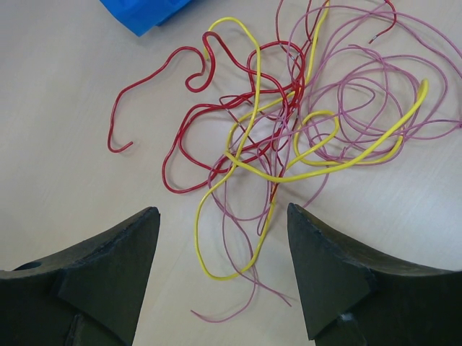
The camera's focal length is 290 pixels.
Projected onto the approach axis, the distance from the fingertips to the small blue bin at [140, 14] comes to 171 millimeters.
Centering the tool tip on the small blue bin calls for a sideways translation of 70 millimeters left.
